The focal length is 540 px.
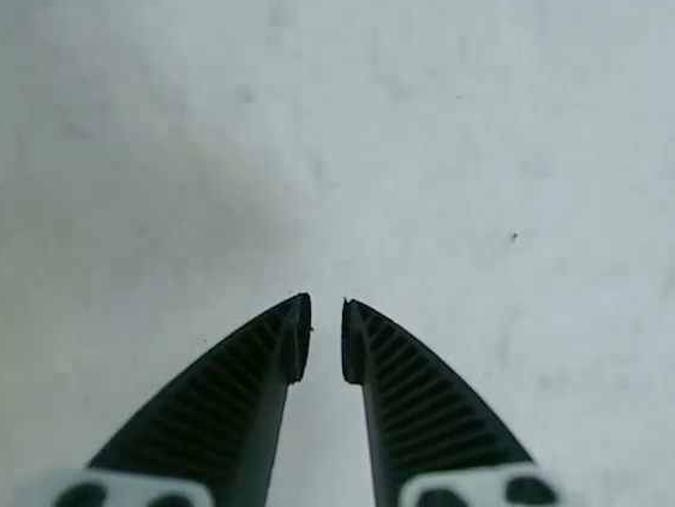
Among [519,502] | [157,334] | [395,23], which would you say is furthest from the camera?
[157,334]

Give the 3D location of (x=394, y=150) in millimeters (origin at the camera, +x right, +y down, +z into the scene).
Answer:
(15, -27, 141)

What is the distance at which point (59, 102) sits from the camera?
14.3cm

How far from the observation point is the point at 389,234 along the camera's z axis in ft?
0.485

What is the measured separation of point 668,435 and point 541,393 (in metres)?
0.042

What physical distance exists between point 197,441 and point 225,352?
2.5cm

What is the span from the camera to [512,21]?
0.426 ft

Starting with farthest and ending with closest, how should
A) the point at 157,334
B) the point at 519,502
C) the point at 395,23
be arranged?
1. the point at 157,334
2. the point at 395,23
3. the point at 519,502

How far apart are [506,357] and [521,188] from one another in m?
0.050

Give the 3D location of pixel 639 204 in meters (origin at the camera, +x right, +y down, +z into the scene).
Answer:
(0.080, -0.013, 0.141)

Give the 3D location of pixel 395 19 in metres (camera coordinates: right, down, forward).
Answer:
(0.014, -0.057, 0.132)

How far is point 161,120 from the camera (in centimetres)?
14.3

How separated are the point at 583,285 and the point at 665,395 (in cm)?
4.5

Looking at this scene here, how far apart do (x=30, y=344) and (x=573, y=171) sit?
162 millimetres

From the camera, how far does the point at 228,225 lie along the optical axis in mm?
150

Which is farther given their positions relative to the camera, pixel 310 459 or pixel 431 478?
pixel 310 459

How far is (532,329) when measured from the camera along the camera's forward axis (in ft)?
0.504

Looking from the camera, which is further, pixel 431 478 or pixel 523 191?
pixel 523 191

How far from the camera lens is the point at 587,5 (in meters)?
0.128

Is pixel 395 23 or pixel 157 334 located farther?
pixel 157 334

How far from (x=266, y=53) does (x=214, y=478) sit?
99 millimetres

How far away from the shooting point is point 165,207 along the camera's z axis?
0.491 ft

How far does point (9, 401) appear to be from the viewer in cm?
17.1
